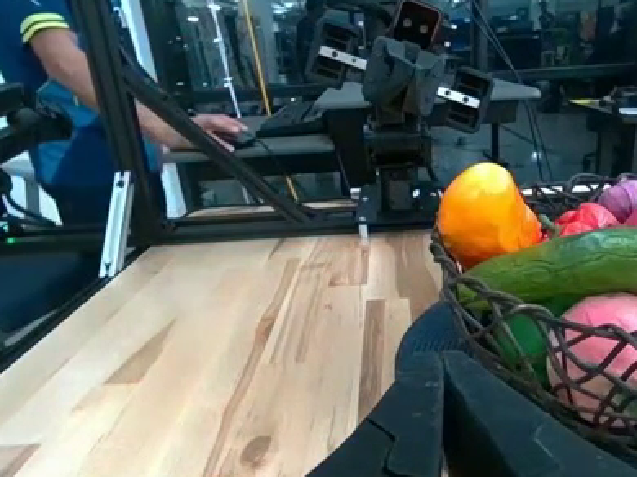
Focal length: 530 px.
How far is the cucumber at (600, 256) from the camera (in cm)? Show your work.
Physical size: about 3.5 cm
Opposite edges: (598, 230), (604, 292)
Apparent size = sqrt((604 - 598)^2 + (292 - 230)^2) = 62 px
Distance = focal length * physical size / apparent size = 530 * 3.5 / 62 = 29.9 cm
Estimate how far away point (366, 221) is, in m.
0.731
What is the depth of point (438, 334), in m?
0.466
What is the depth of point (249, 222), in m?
0.772
